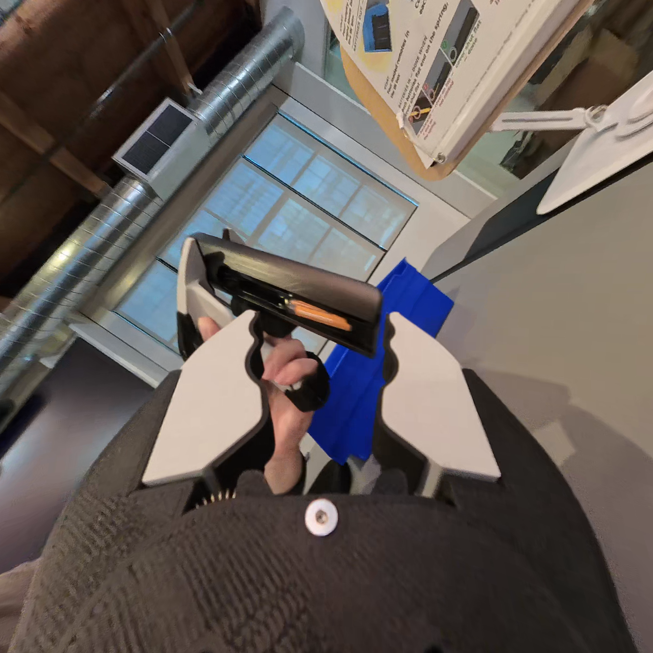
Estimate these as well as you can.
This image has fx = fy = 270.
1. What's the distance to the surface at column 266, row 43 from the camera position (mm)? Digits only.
2514
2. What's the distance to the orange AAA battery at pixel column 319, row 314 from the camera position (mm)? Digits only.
155
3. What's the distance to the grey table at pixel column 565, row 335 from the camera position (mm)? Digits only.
194
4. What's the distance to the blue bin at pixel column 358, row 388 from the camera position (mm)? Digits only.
370
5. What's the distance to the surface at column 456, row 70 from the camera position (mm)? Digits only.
266
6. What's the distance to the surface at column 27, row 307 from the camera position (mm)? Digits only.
2055
